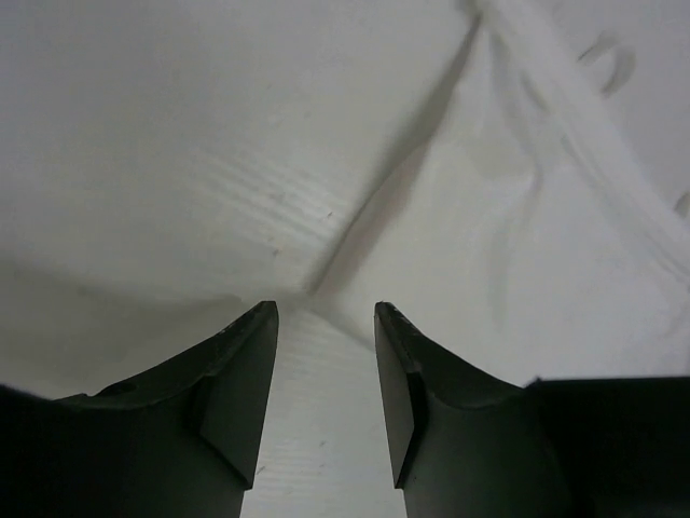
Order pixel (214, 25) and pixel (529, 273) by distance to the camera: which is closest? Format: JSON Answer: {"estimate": "pixel (214, 25)"}
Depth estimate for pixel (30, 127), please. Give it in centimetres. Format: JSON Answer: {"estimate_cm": 12.3}
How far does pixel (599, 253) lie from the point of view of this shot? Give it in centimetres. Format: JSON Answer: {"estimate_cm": 26.9}
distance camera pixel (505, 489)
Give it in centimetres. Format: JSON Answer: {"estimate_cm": 4.8}
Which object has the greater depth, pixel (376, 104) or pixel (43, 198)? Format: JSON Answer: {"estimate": "pixel (376, 104)"}
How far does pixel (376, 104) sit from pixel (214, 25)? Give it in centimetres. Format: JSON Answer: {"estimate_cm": 7.0}
